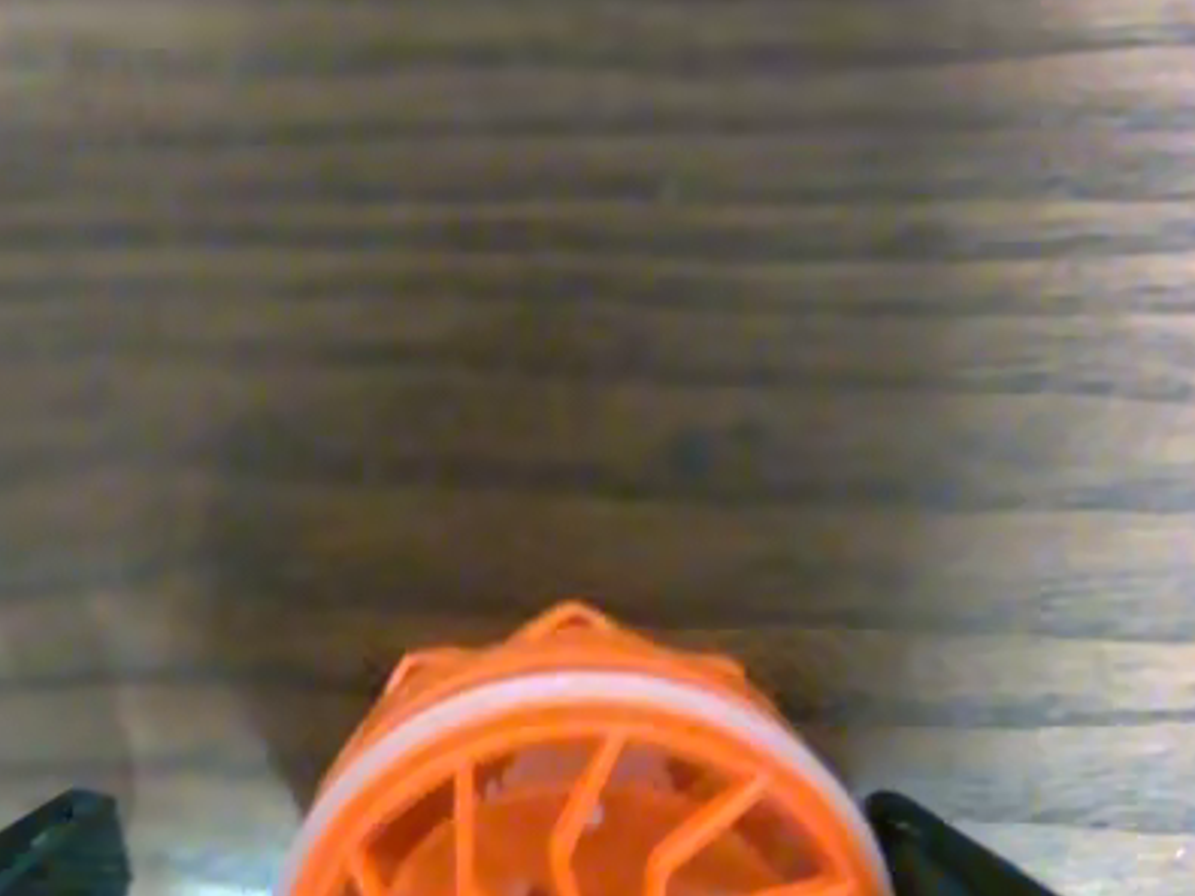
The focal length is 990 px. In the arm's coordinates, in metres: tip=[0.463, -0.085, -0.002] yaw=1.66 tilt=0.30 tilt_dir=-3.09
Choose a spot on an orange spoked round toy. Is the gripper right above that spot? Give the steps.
Orange spoked round toy: at (588, 879)
Where the gripper would land: (456, 845)
Offset right in the picture ≈ 0.011 m
Offset up in the picture ≈ 0.007 m (measured parallel to the ground, though from here the point appears below the landing spot)
Picture right, in the arm's axes = (cos(yaw), sin(yaw)) = (cos(1.66), sin(1.66)) = (-0.089, 0.996)
Picture up, in the arm's axes = (-sin(yaw), cos(yaw)) = (-0.996, -0.089)
Move = offset right * picture right + offset up * picture up = 0.011 * (-0.089, 0.996) + 0.007 * (-0.996, -0.089) = (-0.008, 0.010) m
Goal = tip + move = (0.463, -0.085) + (-0.008, 0.010) = (0.455, -0.075) m
Length of the move = sqrt((-0.008)^2 + 0.010^2) = 0.013 m
Lined up (within 0.02 m)? 0.013 < 0.02, so yes
